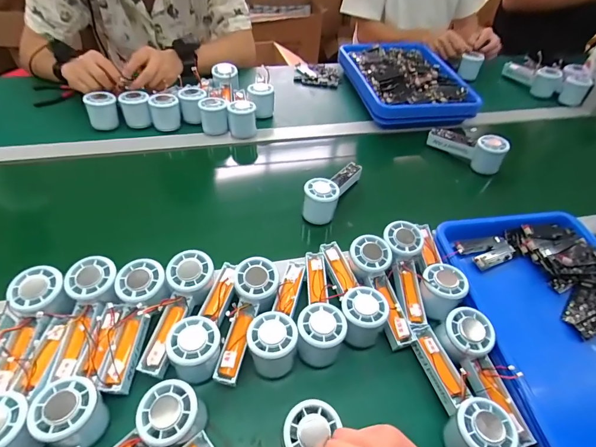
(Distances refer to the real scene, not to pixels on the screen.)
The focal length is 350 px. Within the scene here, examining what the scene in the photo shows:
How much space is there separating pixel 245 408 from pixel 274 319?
10.5 centimetres

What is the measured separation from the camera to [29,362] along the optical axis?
382mm

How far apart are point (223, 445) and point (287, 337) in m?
0.131

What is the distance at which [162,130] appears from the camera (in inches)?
29.06

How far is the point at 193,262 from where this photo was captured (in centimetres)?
44.5

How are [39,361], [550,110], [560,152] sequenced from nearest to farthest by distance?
[39,361] < [550,110] < [560,152]

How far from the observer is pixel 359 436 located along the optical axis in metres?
0.306

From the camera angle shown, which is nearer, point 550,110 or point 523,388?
point 523,388

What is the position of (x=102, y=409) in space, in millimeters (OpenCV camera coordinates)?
(-212, 202, 379)

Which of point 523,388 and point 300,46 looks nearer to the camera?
point 523,388

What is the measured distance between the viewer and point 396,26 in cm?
104.5

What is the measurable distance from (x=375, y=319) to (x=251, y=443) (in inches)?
7.61

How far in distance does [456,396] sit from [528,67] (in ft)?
2.983

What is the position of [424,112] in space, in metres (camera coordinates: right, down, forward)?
(0.272, -0.237, 0.744)

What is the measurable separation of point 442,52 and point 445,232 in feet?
2.136

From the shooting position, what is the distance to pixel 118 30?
36.39 inches

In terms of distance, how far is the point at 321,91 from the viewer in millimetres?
878

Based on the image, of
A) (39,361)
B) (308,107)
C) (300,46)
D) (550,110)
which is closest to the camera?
(39,361)

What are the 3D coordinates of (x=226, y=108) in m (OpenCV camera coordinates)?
(-0.142, -0.231, 0.697)

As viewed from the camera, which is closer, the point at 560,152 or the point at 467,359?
the point at 467,359

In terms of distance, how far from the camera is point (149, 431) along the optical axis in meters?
0.331

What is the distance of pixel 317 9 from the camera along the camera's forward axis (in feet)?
7.907

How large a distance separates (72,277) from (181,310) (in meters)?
0.135
